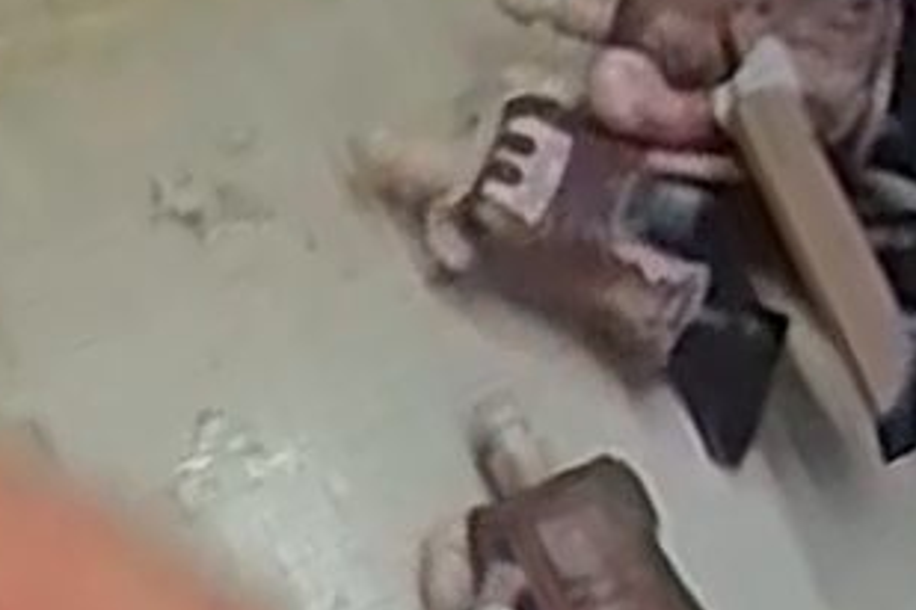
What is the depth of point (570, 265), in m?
0.272
